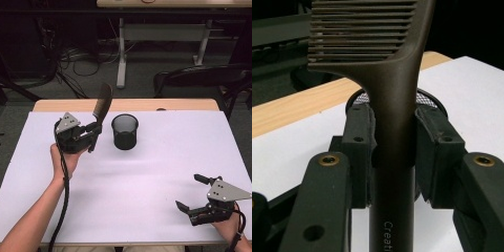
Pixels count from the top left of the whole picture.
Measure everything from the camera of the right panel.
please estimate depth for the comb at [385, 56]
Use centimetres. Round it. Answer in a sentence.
Looking through the camera, the comb at [385, 56] is about 10 centimetres away.
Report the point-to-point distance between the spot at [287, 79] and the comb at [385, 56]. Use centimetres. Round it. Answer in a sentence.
The estimated distance from the comb at [385, 56] to the spot at [287, 79] is 167 centimetres.
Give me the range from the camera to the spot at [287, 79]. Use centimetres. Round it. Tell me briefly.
The spot at [287, 79] is at a depth of 163 centimetres.
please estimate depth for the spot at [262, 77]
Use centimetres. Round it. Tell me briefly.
The camera depth at the spot at [262, 77] is 163 centimetres.
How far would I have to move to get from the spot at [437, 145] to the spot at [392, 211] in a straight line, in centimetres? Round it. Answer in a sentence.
The direct distance between the spot at [437, 145] and the spot at [392, 211] works out to 4 centimetres.
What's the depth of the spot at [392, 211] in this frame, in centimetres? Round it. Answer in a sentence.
From the viewpoint of this photo, the spot at [392, 211] is 10 centimetres away.
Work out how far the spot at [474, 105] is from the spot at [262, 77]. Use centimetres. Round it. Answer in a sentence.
The distance separating the spot at [474, 105] and the spot at [262, 77] is roughly 156 centimetres.
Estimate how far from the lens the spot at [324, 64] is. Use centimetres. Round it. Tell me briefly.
The spot at [324, 64] is at a depth of 10 centimetres.
